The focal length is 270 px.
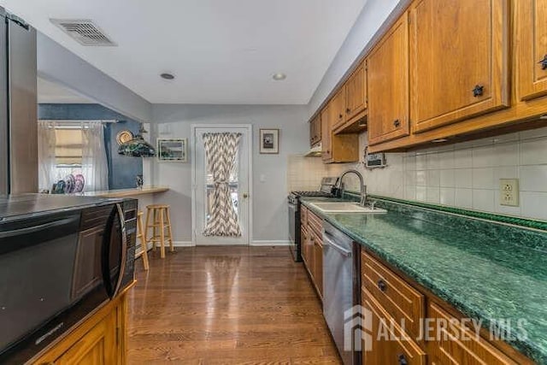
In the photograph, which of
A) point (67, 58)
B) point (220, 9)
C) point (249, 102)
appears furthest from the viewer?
point (249, 102)

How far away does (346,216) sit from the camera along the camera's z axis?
6.43ft

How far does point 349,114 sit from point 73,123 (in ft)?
15.5

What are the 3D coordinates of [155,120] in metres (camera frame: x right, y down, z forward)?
(-1.97, -1.02, 4.43)

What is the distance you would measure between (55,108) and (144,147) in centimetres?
238

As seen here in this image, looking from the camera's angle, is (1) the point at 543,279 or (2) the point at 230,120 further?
(2) the point at 230,120

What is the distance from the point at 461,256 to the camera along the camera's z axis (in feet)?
3.31

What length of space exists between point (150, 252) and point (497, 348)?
4.36m

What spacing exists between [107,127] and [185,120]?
1522 mm

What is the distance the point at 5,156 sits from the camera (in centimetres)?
127

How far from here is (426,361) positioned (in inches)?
33.7

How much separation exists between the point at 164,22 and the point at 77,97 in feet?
10.8

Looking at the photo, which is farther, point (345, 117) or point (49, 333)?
point (345, 117)

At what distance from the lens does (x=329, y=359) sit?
5.78ft

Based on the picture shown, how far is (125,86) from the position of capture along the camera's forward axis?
3566 millimetres

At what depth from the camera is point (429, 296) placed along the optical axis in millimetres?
846

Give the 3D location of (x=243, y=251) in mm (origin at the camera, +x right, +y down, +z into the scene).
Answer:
(-473, 1080, 4148)

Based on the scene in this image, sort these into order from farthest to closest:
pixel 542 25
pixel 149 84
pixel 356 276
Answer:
pixel 149 84 → pixel 356 276 → pixel 542 25

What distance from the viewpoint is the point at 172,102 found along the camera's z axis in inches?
171

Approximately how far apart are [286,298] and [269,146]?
258 cm

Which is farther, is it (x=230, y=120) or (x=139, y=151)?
(x=230, y=120)

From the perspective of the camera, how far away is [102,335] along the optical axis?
1.05 meters

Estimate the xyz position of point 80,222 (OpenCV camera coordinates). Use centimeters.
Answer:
(-64, 13, 88)
